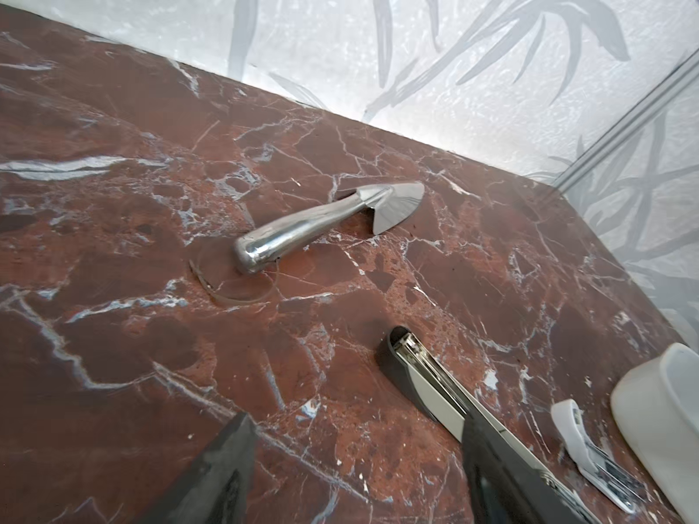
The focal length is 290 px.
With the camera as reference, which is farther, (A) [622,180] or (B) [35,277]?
(A) [622,180]

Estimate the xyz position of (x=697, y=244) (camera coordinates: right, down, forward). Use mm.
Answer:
(698, -33, 568)

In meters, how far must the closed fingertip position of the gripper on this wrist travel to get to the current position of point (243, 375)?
0.110

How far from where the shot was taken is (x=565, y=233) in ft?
1.870

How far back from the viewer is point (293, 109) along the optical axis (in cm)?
38.1

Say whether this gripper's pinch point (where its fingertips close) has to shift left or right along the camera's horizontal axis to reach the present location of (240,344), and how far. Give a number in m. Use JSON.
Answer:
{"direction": "left", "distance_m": 0.071}

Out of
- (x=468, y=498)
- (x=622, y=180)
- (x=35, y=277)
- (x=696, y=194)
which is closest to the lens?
(x=35, y=277)

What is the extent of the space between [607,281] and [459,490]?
527mm

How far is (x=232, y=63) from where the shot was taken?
0.382 metres

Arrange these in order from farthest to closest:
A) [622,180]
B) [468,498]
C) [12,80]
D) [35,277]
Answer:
[622,180]
[12,80]
[468,498]
[35,277]

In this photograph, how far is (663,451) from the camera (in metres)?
0.265

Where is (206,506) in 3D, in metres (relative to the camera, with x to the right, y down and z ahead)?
(-0.033, 0.053, 0.069)

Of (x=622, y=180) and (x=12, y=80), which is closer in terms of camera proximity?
(x=12, y=80)

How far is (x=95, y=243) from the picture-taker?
18.7cm

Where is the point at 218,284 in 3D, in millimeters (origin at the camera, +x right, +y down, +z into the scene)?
(-90, 14, 206)

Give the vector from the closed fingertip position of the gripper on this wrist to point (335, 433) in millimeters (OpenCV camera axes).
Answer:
(-10, 49, 89)

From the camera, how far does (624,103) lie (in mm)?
623

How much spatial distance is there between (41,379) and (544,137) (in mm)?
817

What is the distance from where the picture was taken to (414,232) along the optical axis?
0.344 m

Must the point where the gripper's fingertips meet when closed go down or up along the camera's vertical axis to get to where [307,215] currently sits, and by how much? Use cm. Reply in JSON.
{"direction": "up", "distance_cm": 8.5}

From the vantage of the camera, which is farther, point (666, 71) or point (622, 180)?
point (622, 180)

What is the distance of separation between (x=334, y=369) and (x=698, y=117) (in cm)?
87.5

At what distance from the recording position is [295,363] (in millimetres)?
198

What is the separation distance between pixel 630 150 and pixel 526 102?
13.14 inches

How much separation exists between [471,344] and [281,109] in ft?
1.102

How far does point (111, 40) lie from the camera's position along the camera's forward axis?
30.4 centimetres

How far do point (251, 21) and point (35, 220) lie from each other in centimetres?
31.2
